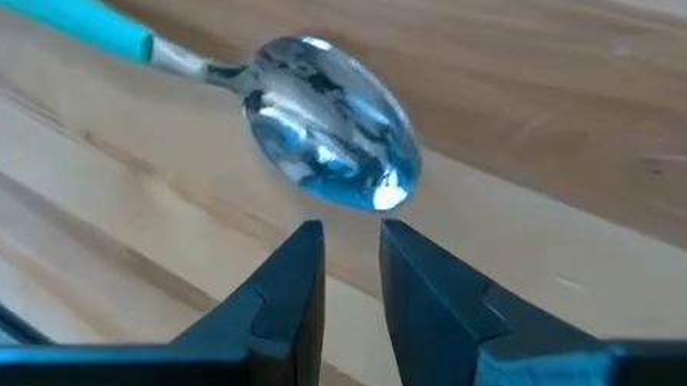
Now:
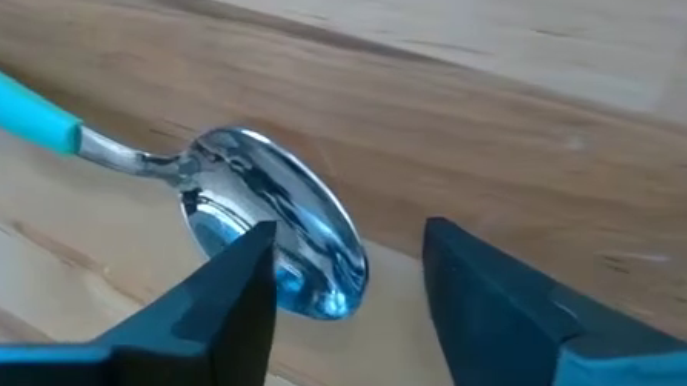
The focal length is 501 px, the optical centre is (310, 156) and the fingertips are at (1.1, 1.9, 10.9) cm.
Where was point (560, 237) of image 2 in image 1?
[599, 140]
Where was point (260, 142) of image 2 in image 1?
[323, 49]
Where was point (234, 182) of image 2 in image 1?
[297, 85]
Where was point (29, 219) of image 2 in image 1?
[99, 130]
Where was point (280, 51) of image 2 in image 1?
out of view
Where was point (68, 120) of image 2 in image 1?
[140, 31]
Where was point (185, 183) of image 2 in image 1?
[250, 89]
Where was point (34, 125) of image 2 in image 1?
[112, 34]
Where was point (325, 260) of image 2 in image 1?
[379, 147]
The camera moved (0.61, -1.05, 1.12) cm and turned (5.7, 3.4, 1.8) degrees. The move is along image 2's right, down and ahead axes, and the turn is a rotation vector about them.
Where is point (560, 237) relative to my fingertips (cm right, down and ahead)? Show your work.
Match in image 1: (599, 140)
Lens distortion: small
With the camera's turn undone = (599, 140) rotated by (-5.7, -3.4, -1.8) degrees = (561, 181)
Parallax in y = 181 − 237 = -56 px
Pixels from centre = 181 − 156 = 25 px
Depth = (focal length × move down − pixels from centre × move ahead) / parallax = (501 × (-1.05) − 25 × 1.12) / (-56) = (-526.05 − 28) / (-56) = -554.05 / (-56) = 9.9 cm
Right of the camera = (x − centre x) × depth / focal length = (560 − 310) × 9.9 / 501 = 4.9 cm
Down from the camera = (y − centre y) × depth / focal length = (237 − 156) × 9.9 / 501 = 1.6 cm
Offset = (right, down, depth) − fingertips = (4.9, 1.6, 9.9) − (1.1, 1.9, 10.9) = (3.8, -0.3, -1.0) cm
Between the fingers? maybe
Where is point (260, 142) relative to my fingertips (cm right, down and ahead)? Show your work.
Match in image 1: (323, 49)
Lens distortion: small
With the camera's turn undone = (323, 49) rotated by (-5.7, -3.4, -1.8) degrees = (291, 100)
Parallax in y = 100 − 142 = -42 px
Pixels from centre = 100 − 156 = -56 px
Depth = (focal length × move down − pixels from centre × move ahead) / parallax = (501 × (-1.05) − (-56) × 1.12) / (-42) = (-526.05 − (-62.72)) / (-42) = -463.33 / (-42) = 11.0 cm
Right of the camera = (x − centre x) × depth / focal length = (260 − 310) × 11.0 / 501 = -1.1 cm
Down from the camera = (y − centre y) × depth / focal length = (142 − 156) × 11.0 / 501 = -0.3 cm
Offset = (right, down, depth) − fingertips = (-1.1, -0.3, 11.0) − (1.1, 1.9, 10.9) = (-2.2, -2.2, 0.1) cm
Between the fingers? no
